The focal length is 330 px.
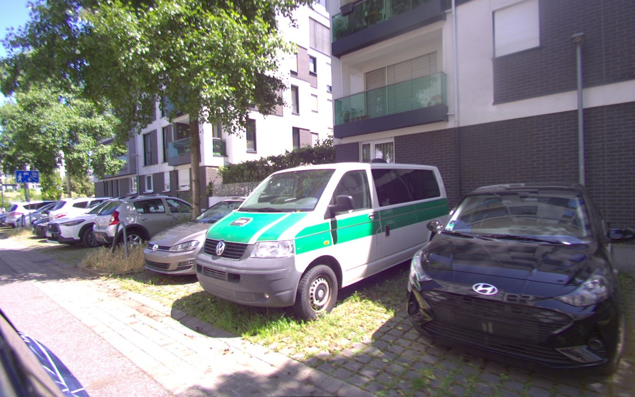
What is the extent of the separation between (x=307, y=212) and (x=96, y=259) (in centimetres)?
645

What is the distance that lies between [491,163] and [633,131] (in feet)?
9.21

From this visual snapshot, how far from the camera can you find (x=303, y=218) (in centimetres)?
379

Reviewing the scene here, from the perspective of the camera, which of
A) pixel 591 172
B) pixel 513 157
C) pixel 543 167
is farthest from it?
pixel 513 157

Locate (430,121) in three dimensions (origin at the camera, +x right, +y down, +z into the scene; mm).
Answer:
(3448, -2163, 9693)

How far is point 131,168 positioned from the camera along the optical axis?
24.0 meters

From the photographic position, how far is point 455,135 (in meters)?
9.41

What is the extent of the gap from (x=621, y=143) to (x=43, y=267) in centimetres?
1359

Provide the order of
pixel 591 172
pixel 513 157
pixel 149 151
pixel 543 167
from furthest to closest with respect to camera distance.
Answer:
pixel 149 151 > pixel 513 157 > pixel 543 167 > pixel 591 172

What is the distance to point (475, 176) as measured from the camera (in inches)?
358

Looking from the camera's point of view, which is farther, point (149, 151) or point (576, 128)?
point (149, 151)

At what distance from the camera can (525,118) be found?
8318 mm

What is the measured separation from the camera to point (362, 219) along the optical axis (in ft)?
14.7

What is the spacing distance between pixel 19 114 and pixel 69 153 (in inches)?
93.6

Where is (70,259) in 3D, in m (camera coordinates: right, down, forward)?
(-6.53, 1.62, 8.92)

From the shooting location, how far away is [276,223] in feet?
12.3

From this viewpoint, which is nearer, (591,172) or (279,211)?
(279,211)

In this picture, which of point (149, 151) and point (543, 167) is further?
point (149, 151)

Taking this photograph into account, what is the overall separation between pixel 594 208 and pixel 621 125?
17.0 feet

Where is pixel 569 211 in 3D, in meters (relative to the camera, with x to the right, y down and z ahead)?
(2.95, 0.16, 3.79)

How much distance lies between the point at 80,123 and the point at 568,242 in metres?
18.8

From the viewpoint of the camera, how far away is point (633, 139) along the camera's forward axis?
703cm

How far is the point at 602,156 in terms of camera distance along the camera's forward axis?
24.2 feet
